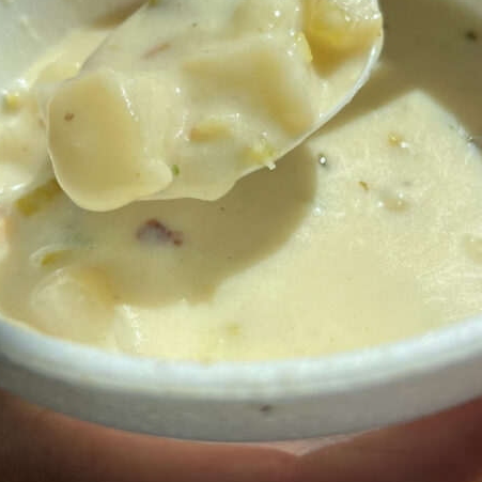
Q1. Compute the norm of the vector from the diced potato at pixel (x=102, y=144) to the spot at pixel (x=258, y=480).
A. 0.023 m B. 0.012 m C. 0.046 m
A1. C

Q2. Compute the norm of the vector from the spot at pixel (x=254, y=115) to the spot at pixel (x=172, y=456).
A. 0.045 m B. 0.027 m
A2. A

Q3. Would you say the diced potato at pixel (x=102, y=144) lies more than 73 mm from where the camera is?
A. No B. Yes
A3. B

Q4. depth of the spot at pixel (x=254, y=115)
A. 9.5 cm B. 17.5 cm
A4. B

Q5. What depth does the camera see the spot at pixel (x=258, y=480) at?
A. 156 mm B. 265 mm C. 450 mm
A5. A

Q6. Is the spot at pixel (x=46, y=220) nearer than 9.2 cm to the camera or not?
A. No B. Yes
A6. A

